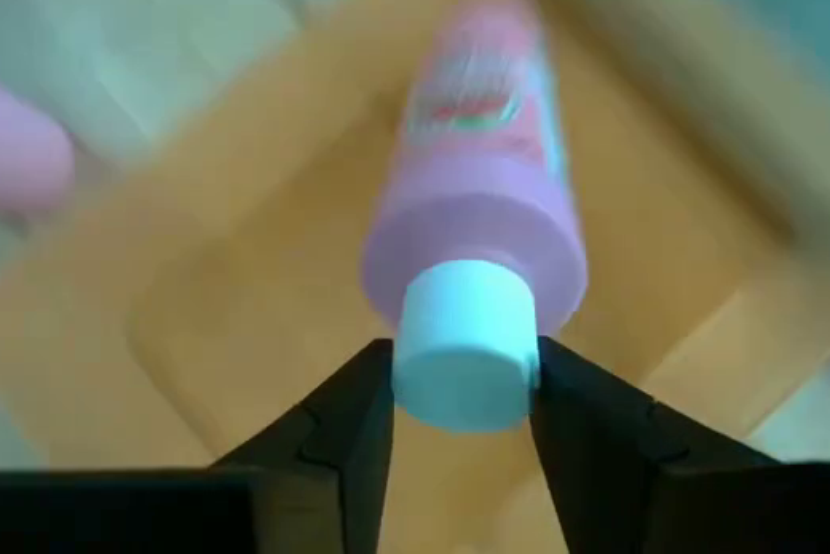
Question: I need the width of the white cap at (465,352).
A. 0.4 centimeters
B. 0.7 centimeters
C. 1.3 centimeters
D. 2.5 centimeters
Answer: D

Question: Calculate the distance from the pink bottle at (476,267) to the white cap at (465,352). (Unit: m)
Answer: 0.019 meters

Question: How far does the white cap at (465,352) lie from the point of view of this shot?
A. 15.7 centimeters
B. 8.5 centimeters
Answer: B

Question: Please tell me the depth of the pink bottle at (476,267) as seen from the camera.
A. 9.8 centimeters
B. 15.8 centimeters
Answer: A

